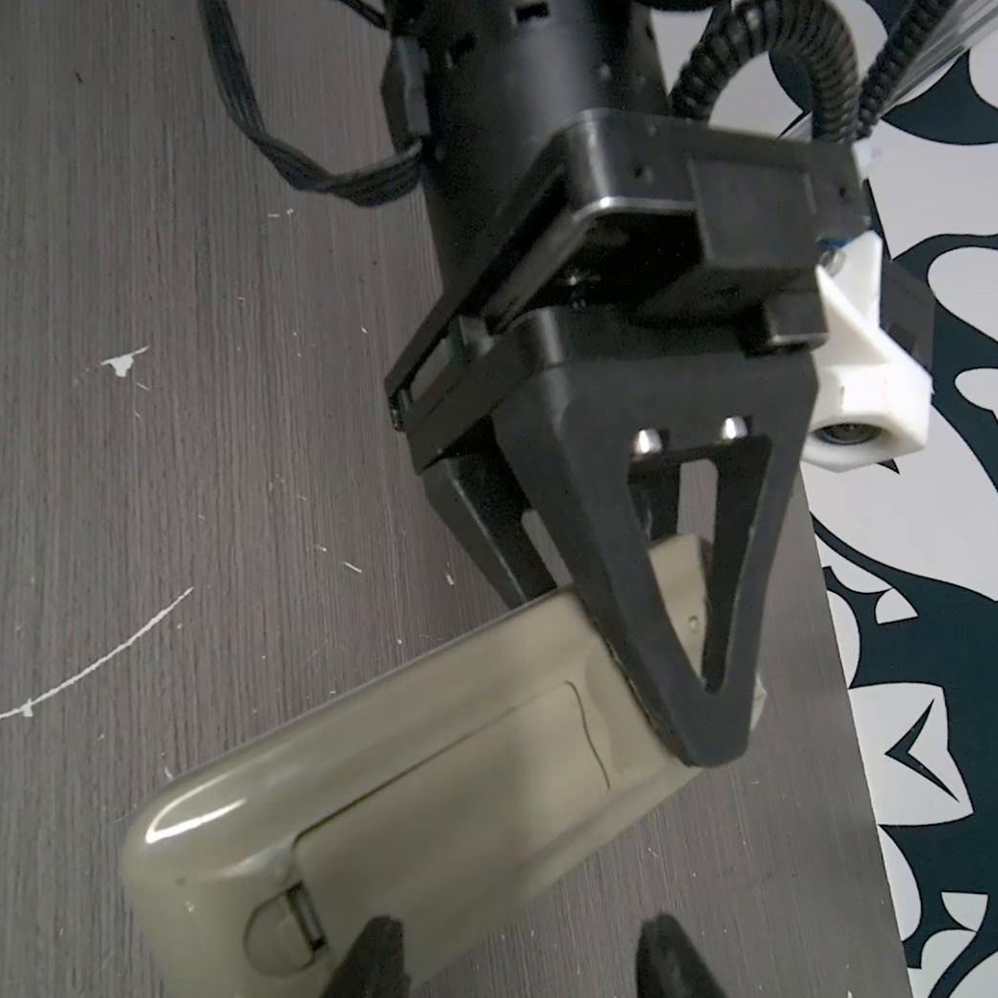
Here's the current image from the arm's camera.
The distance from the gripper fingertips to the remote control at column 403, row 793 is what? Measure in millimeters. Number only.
29
